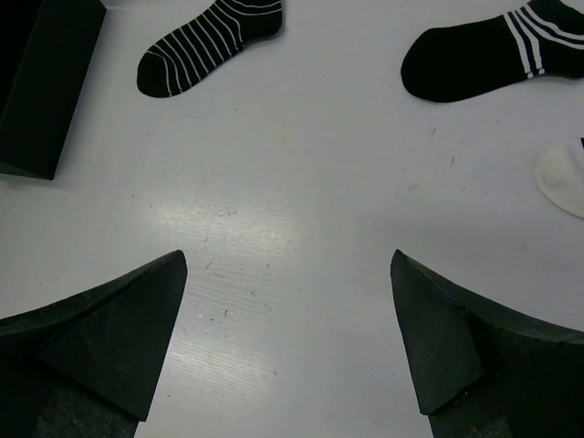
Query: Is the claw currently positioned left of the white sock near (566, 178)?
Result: yes
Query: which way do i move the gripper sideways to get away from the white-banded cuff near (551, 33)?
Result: left
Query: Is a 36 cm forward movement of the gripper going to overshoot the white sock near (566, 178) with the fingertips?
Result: yes
